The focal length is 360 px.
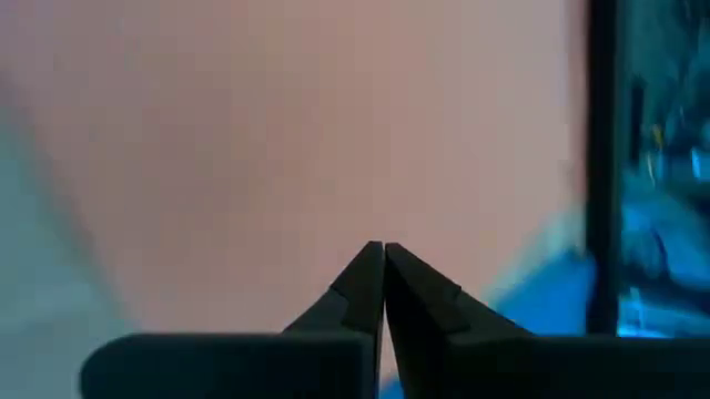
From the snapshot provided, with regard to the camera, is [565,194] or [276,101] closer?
[276,101]

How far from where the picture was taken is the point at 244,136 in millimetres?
138

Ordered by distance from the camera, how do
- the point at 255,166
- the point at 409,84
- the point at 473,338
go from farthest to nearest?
the point at 409,84, the point at 255,166, the point at 473,338

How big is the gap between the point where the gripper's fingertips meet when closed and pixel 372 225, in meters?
0.069

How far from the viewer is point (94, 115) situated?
112mm

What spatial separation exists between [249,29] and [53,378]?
13.6cm

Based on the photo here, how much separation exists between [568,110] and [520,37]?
0.076 meters

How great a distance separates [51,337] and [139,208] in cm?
4.8

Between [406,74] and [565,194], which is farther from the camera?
[565,194]

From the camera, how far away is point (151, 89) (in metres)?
0.119

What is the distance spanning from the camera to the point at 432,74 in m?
0.185

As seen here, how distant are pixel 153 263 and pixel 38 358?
0.042 m

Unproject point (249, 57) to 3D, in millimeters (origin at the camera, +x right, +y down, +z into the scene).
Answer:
(-40, -54, 134)

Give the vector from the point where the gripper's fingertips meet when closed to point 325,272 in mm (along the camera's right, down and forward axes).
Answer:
(-24, 15, 58)

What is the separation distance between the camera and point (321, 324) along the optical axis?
0.060 metres

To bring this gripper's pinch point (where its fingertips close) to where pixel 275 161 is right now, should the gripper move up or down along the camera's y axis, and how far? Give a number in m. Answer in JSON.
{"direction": "up", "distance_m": 0.034}

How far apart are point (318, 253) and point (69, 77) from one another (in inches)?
4.27

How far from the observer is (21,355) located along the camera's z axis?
0.111 metres

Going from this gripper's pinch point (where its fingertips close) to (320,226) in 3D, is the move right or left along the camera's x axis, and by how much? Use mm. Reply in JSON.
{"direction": "left", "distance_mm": 26}

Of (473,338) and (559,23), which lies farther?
(559,23)

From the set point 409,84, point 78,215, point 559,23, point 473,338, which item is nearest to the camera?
point 473,338

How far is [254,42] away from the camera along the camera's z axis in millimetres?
134

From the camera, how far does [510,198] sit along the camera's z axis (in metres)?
0.238

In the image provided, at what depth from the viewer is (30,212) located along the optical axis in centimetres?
10.7

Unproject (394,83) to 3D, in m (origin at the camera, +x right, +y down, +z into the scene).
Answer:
(0.019, -0.056, 0.172)

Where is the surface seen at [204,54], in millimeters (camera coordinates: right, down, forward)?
(-53, -51, 126)
